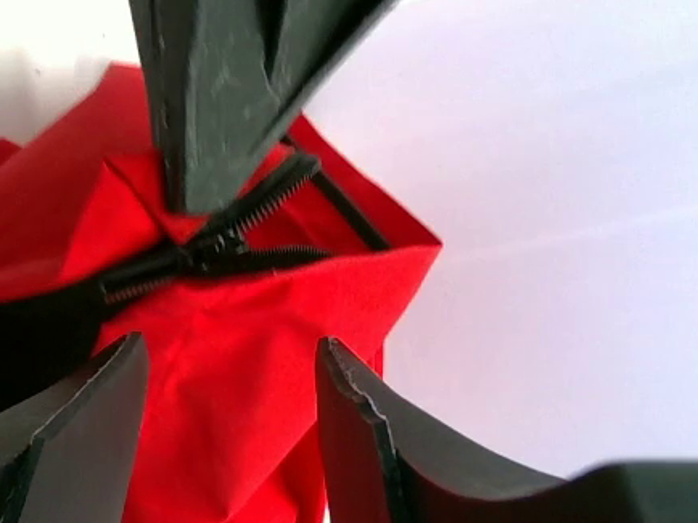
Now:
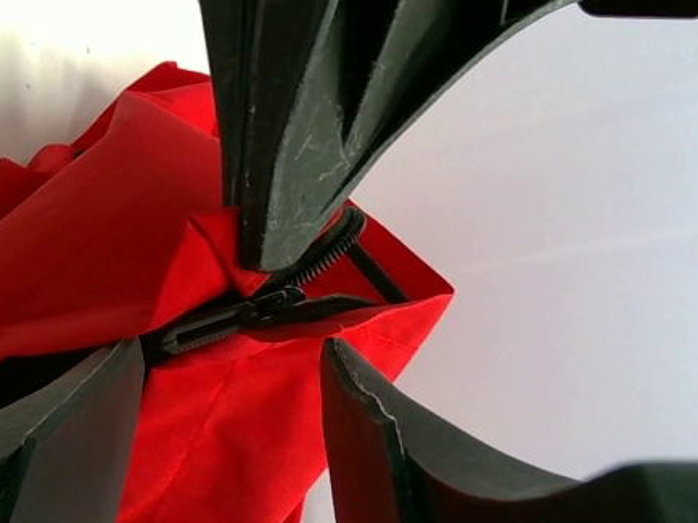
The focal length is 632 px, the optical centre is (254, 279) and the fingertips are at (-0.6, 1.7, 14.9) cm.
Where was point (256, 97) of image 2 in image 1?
[163, 29]
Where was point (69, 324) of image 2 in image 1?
out of view
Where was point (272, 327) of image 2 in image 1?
[214, 276]
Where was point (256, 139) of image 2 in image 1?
[167, 73]
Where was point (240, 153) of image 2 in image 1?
[157, 92]
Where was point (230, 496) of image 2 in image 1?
[199, 459]
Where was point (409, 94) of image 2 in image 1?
[343, 23]
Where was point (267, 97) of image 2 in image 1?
[166, 29]
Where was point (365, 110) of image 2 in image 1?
[290, 39]
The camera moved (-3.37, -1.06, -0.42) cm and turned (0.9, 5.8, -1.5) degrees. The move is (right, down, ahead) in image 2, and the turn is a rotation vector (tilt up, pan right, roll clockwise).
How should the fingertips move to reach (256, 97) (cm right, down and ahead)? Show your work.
Match in image 1: (163, 29)
Lens distortion: small
Without the rotation = (163, 29) rotated by (-0.9, -5.8, 1.5) degrees = (104, 33)
Disparity in x = 104 - 256 = -152 px
Pixels from centre = 104 - 254 = -150 px
Depth = (focal length * move right - pixels from centre * move ahead) / disparity = (632 * (-3.37) - (-150) * (-0.42)) / (-152) = (-2129.84 - 63) / (-152) = -2192.84 / (-152) = 14.4 cm
Right of the camera = (x - centre x) * depth / focal length = (256 - 254) * 14.4 / 632 = 0.0 cm
Down from the camera = (y - centre y) * depth / focal length = (97 - 279) * 14.4 / 632 = -4.1 cm
From the fingertips = (right, down, depth) - fingertips = (0.0, -4.1, 14.4) - (-0.6, 1.7, 14.9) = (0.6, -5.8, -0.5) cm
Is that point where the fingertips would close? no
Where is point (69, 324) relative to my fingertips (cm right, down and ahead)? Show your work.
Match in image 1: out of view, so can't triangulate
Depth ~ 14.9 cm
Right of the camera = (x - centre x) * depth / focal length = (69 - 254) * 14.9 / 632 = -4.4 cm
Down from the camera = (y - centre y) * depth / focal length = (324 - 279) * 14.9 / 632 = 1.1 cm
From the fingertips = (right, down, depth) - fingertips = (-4.4, 1.1, 14.9) - (-0.6, 1.7, 14.9) = (-3.8, -0.6, 0.0) cm
Is that point where the fingertips would close? maybe
